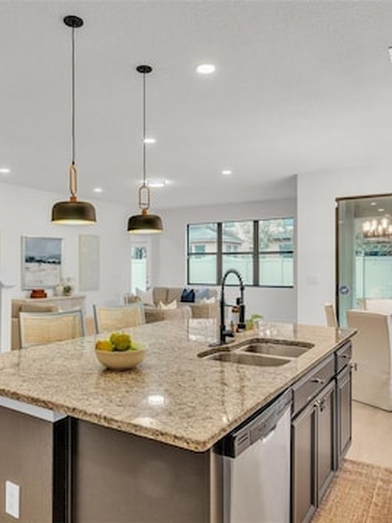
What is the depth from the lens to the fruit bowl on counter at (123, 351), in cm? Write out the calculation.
Opposite edges: (94, 350), (145, 350)
True span parallel to the image plane ≈ 22.9 cm
Span in pixels = 145 - 94 = 51 px
Focal length ≈ 450 px
Distance from the camera = focal length * true span / span in pixels = 450 * 22.9 / 51 = 202.1 cm
